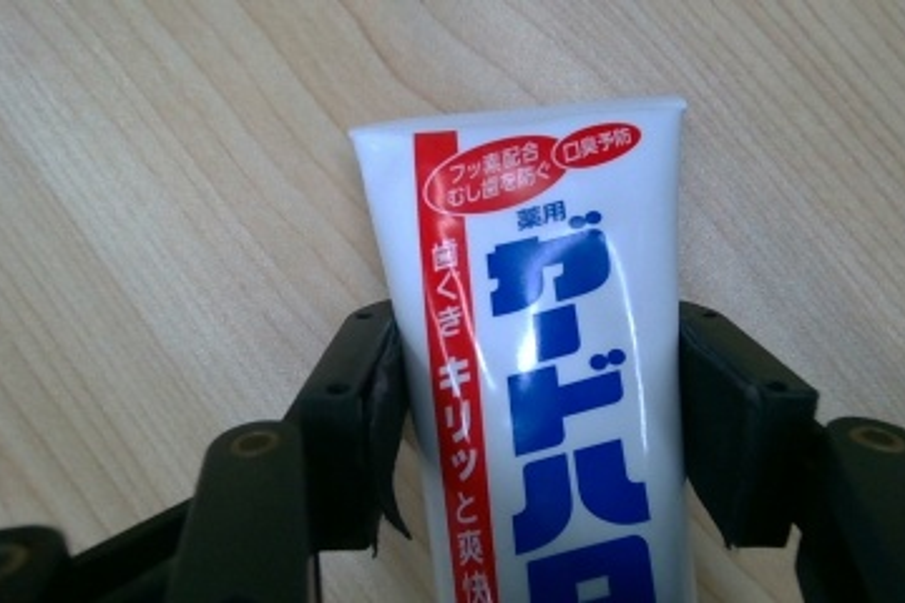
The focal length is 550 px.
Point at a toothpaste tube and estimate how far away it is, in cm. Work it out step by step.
Position in the image: (524, 197)
Edges: (405, 355), (674, 349)
Apparent size = √((674 - 405)² + (355 - 349)²) = 269 px
Physical size ≈ 4.0 cm
Distance = focal length × physical size / apparent size = 550 × 4.0 / 269 = 8.2 cm
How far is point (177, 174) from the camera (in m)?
0.110
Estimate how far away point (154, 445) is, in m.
0.108
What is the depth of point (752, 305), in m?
0.112
